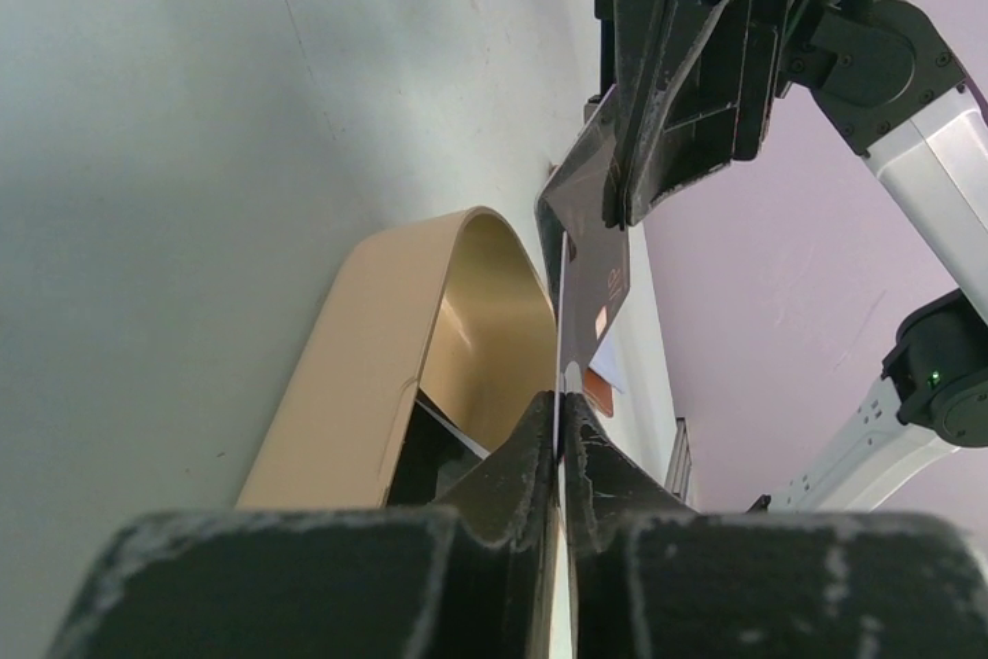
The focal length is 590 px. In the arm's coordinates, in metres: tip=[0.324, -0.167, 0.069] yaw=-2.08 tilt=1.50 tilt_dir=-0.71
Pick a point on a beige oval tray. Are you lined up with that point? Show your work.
Beige oval tray: at (423, 343)
Where the gripper would land, going straight down: (430, 419)
Gap right in the picture ≈ -0.029 m
Gap up in the picture ≈ 0.007 m
Picture right, in the arm's axes = (cos(yaw), sin(yaw)) = (cos(-2.08), sin(-2.08)) = (-0.487, -0.873)
Picture up, in the arm's axes = (-sin(yaw), cos(yaw)) = (0.873, -0.487)
Move = gap right × picture right + gap up × picture up = -0.029 × (-0.487, -0.873) + 0.007 × (0.873, -0.487) = (0.020, 0.022) m
Goal = tip + move = (0.324, -0.167) + (0.020, 0.022) = (0.344, -0.145) m
Distance to move = √(0.020² + 0.022²) = 0.030 m
Lined up (within 0.02 m)? 0.030 ≥ 0.02, so no
